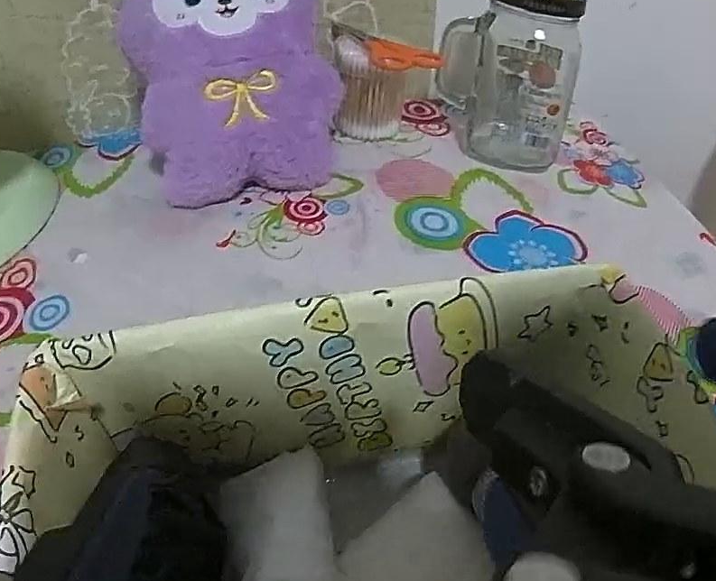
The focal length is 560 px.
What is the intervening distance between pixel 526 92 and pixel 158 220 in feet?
0.889

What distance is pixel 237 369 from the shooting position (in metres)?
0.159

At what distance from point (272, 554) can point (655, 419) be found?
0.414 ft

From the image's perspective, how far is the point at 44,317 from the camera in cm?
28.2

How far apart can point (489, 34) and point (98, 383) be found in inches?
13.46

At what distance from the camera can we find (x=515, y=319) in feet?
0.584

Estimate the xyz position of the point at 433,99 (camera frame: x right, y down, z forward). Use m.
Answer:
(0.073, -0.180, 0.501)

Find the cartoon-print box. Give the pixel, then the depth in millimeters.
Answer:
[350, 385], 178 millimeters

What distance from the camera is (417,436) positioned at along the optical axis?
0.665ft

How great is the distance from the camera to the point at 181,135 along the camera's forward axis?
33.0cm

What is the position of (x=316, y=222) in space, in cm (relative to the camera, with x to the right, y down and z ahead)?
(-2.6, -4.3, 35.1)

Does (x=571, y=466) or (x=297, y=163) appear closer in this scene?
(x=571, y=466)

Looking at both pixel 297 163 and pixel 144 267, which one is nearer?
pixel 144 267

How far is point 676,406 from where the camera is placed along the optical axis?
0.148 m

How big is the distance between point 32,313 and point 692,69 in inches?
28.00

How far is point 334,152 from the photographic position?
0.417 m

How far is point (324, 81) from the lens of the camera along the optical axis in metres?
0.359

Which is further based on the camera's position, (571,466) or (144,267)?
(144,267)
